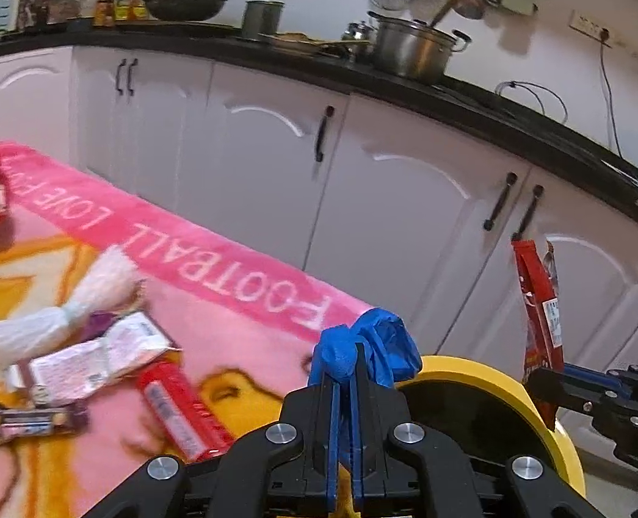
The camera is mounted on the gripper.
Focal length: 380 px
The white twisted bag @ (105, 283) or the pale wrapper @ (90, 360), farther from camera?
The white twisted bag.

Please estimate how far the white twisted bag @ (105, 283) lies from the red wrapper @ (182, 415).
0.124 meters.

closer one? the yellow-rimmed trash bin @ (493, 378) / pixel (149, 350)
Pixel (149, 350).

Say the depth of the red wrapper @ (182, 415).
0.197 meters.

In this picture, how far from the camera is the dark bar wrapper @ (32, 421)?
0.167 meters.

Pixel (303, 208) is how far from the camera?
0.892 meters.

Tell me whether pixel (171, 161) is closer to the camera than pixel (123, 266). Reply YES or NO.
NO.

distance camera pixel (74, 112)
1.218 meters.

